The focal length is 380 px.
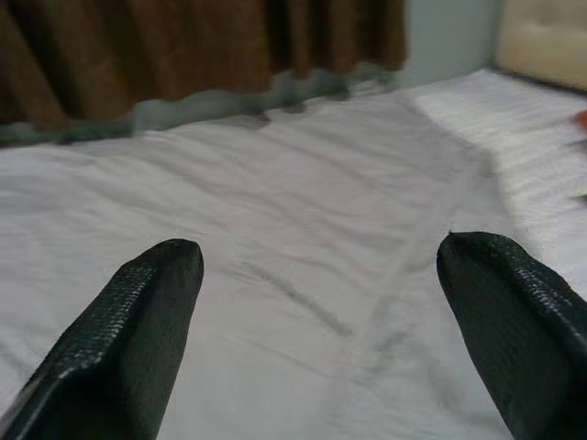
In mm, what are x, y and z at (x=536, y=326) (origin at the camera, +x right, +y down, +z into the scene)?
(42, 19, 64)

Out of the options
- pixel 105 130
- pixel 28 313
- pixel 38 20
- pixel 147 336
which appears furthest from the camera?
pixel 105 130

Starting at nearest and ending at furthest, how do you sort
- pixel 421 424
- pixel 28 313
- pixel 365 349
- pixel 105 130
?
pixel 421 424
pixel 365 349
pixel 28 313
pixel 105 130

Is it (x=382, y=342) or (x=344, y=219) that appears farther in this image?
(x=344, y=219)

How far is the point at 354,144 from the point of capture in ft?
2.81

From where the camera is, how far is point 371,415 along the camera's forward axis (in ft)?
1.10

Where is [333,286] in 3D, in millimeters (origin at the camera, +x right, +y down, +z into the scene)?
(48, 88, 492)

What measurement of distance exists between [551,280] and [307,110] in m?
1.02

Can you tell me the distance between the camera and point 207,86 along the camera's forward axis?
98.2 cm

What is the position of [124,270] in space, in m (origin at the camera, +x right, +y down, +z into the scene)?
(-0.036, 0.010, 0.076)

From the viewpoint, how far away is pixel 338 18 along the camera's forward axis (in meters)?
0.91

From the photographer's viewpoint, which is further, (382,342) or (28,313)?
(28,313)

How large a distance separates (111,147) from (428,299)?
0.84 meters

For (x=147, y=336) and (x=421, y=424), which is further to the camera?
(x=421, y=424)

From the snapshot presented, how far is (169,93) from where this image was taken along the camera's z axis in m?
0.96

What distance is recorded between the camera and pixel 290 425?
0.35 m

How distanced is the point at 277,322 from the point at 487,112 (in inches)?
32.37

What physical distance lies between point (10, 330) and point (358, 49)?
958 mm

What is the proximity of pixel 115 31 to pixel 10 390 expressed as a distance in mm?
803

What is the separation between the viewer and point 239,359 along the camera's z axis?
0.42m

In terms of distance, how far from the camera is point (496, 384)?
0.07m

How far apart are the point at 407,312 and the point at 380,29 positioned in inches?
33.04

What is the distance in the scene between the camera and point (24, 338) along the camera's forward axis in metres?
0.47
